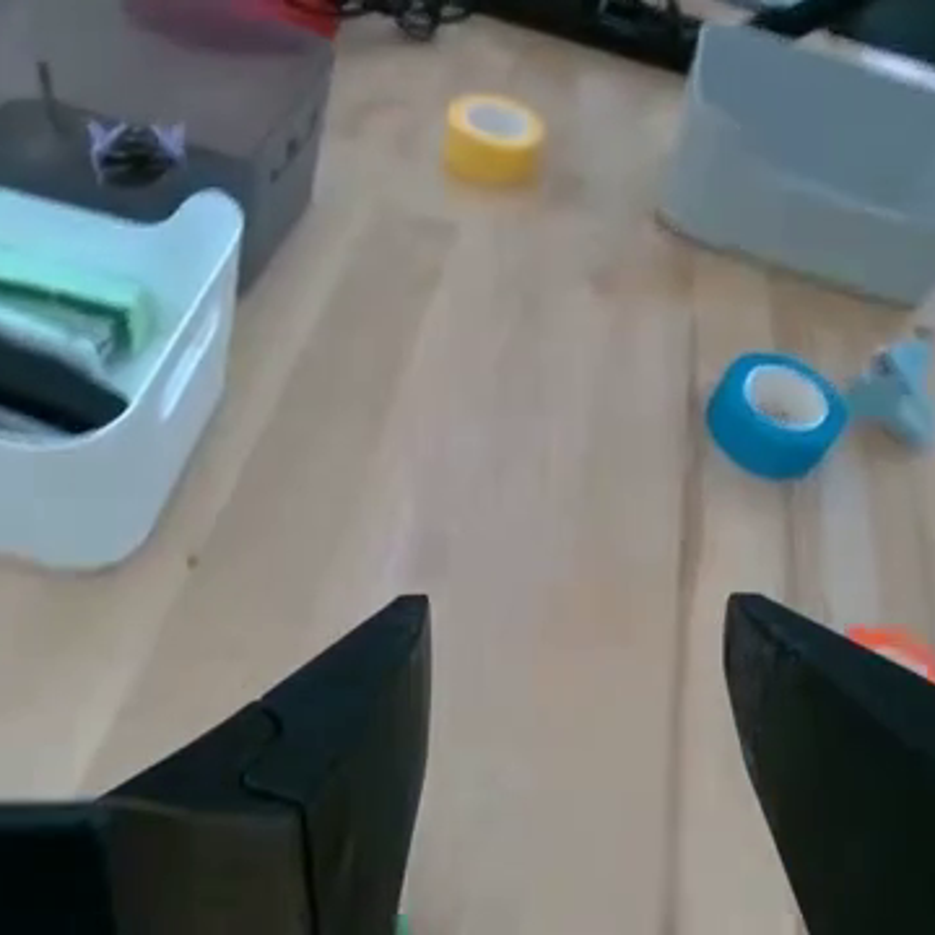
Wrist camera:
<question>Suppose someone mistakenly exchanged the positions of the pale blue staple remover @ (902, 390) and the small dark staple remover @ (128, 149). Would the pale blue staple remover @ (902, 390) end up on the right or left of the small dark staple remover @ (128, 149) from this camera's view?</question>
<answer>left</answer>
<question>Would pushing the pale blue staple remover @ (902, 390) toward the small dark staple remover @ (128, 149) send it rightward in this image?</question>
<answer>no</answer>
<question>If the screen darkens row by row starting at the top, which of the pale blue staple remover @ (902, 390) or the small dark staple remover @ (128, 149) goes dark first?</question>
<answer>the small dark staple remover</answer>
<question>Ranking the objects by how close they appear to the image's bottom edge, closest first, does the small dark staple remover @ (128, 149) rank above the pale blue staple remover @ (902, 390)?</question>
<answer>no</answer>
